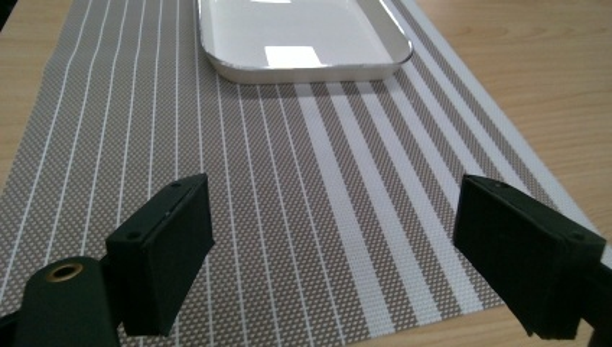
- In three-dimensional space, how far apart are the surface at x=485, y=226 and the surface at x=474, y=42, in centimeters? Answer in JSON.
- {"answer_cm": 26.7}
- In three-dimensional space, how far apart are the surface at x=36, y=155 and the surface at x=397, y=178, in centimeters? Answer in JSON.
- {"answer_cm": 19.0}
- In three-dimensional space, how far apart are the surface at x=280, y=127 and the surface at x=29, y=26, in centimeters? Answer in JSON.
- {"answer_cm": 18.7}
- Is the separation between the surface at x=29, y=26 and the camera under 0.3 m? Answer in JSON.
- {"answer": true}
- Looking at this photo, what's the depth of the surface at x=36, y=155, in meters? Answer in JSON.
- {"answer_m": 0.157}
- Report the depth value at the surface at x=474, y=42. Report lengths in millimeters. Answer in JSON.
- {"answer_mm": 285}
